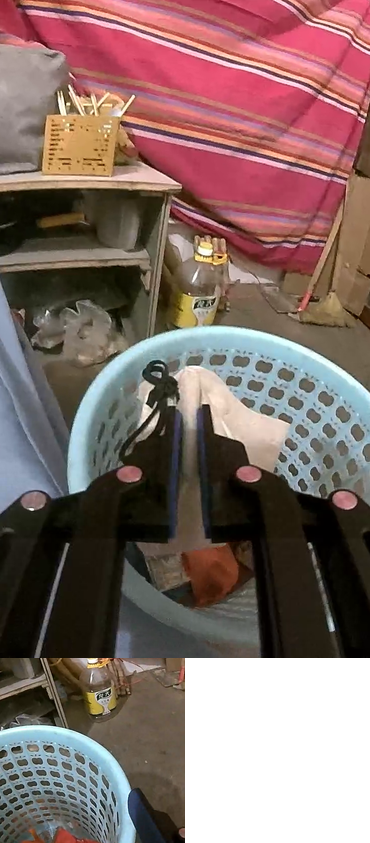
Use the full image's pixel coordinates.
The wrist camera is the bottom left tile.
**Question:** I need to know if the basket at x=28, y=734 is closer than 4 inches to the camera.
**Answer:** nope

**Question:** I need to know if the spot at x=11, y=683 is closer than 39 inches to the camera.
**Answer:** yep

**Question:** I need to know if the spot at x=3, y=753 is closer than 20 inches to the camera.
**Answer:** yep

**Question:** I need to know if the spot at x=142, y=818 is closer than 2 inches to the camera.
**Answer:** nope

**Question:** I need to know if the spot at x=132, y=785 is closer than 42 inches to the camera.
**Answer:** yep

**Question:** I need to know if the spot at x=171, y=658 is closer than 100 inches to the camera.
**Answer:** yep

